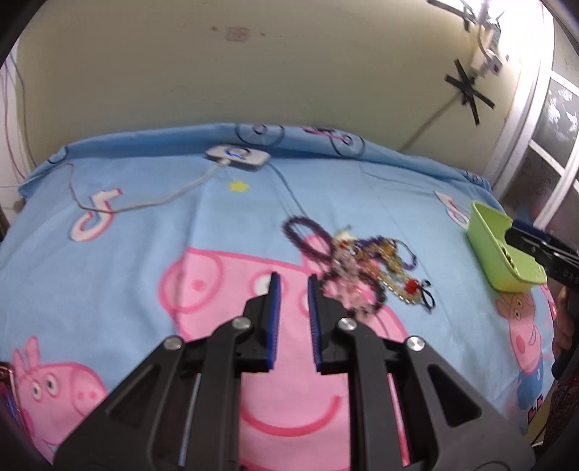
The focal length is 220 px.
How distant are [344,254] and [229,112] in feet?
0.964

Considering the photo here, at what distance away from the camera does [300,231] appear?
0.248m

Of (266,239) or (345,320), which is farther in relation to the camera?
(266,239)

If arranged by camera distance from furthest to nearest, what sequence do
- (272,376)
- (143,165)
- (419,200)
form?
(419,200) → (143,165) → (272,376)

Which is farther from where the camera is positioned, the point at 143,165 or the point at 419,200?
the point at 419,200

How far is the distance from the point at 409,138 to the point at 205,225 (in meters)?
0.446

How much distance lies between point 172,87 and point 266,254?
31.5 cm

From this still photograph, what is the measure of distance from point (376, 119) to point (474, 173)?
42.6 centimetres

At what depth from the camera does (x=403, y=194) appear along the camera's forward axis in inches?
13.99

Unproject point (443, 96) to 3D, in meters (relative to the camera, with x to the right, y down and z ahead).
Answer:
(0.335, -0.296, 0.343)

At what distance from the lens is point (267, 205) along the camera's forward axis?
27.2 cm

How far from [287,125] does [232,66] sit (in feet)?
0.478

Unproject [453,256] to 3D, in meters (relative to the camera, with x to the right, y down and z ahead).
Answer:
(0.234, 0.039, 0.262)

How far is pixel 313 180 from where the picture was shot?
0.328 metres

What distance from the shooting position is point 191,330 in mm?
149

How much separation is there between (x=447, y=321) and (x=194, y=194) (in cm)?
33.5

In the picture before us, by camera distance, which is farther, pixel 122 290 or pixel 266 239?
pixel 266 239

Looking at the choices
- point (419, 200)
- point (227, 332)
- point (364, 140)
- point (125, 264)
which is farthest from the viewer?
point (364, 140)

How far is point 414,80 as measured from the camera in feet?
1.053

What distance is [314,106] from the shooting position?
1.149 feet

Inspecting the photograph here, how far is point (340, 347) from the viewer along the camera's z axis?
0.228ft

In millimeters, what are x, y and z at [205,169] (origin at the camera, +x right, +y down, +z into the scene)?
(-129, -90, 305)

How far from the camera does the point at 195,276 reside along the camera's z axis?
0.603 feet
